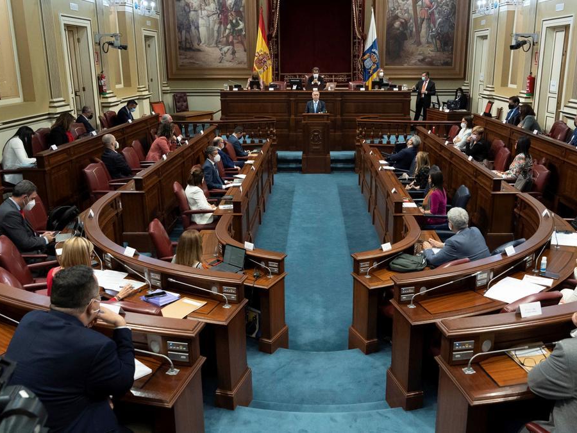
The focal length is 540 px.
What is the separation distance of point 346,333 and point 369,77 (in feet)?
35.0

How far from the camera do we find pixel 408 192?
6740 mm

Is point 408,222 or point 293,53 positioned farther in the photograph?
point 293,53

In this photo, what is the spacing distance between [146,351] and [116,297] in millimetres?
988

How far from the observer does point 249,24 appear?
15.6 metres

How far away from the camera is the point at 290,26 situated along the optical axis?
53.8 ft

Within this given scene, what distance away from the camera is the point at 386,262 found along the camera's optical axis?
4396 millimetres

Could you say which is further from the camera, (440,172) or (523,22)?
(523,22)

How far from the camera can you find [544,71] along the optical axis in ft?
36.4

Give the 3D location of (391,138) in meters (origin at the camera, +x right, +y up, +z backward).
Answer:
(2.42, 1.83, -12.72)

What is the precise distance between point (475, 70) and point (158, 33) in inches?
356

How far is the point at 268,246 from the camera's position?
22.8ft

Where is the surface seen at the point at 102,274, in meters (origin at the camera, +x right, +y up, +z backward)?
(-1.33, -0.42, -3.94)

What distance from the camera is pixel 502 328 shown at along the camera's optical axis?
2.64 meters

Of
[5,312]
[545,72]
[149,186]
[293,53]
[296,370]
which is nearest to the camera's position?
[5,312]

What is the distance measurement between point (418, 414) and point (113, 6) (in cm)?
1233

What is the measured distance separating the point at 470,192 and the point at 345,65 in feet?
35.7

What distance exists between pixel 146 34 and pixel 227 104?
13.4 ft

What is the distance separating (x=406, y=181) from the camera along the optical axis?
7626mm

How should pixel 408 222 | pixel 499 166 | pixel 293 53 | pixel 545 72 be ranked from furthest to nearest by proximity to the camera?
pixel 293 53, pixel 545 72, pixel 499 166, pixel 408 222

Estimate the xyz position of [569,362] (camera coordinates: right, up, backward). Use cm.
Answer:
(106, -55, -202)

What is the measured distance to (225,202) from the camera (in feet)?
20.5

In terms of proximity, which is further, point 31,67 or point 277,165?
point 277,165
